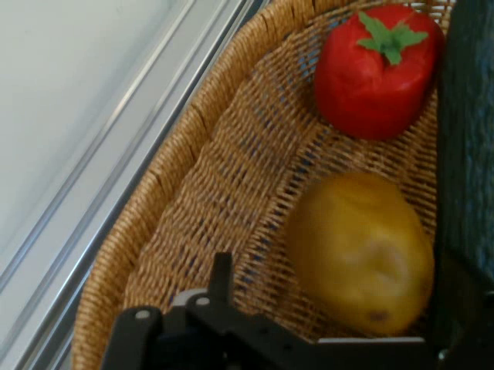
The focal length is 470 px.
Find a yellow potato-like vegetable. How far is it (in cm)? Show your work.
Location: (361, 262)
Edges: (307, 190), (418, 317)
Apparent size = sqrt((418 - 307)^2 + (317 - 190)^2) = 169 px
Real size: about 8.0 cm
Depth = focal length * real size / apparent size = 470 * 8.0 / 169 = 22.2 cm
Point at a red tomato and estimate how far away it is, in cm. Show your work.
Location: (374, 68)
Edges: (323, 48), (426, 89)
Apparent size = sqrt((426 - 323)^2 + (89 - 48)^2) = 111 px
Real size: about 6.3 cm
Depth = focal length * real size / apparent size = 470 * 6.3 / 111 = 26.7 cm
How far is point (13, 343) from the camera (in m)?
0.304
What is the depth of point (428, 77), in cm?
25.7
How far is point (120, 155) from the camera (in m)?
0.367
